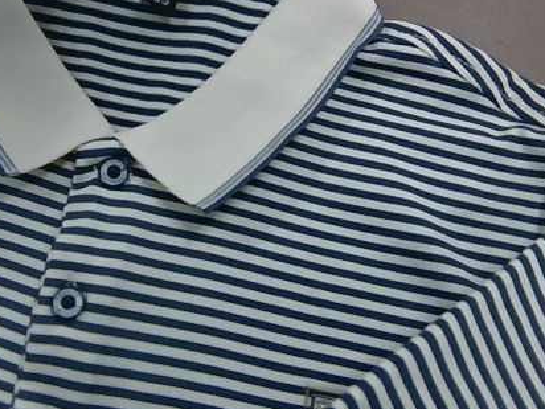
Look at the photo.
<question>What's the depth of pixel (533, 135) in this frame?</question>
<answer>Approximately 0.242 m</answer>
<question>What distance is the button placket near (64, 302) from the camera at?</question>
<answer>Approximately 0.209 m</answer>
<question>Compute the norm of the vector from pixel (533, 135) to the button placket near (64, 302).</question>
<answer>Approximately 0.186 m</answer>
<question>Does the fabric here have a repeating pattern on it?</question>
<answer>Yes, it does.</answer>
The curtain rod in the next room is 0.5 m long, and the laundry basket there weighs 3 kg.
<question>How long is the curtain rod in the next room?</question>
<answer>The curtain rod is 0.5 m long.</answer>
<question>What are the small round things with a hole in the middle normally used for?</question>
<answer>Fastening a garment closed.</answer>
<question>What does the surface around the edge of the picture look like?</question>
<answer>It looks like a plain, dull grey-brown surface.</answer>
<question>Please report the distance between the lens and pixel (37, 354).</question>
<answer>Approximately 0.204 m</answer>
